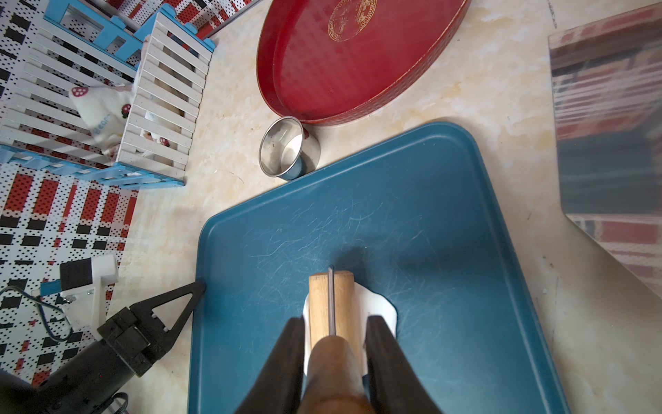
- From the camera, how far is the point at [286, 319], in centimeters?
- 24.3 cm
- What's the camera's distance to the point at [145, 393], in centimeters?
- 35.8 cm
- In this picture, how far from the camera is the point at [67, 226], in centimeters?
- 50.6 cm
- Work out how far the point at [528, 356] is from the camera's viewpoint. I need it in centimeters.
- 14.6 cm
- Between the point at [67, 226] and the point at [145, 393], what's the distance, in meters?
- 0.399 m
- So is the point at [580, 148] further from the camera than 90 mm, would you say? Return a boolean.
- true
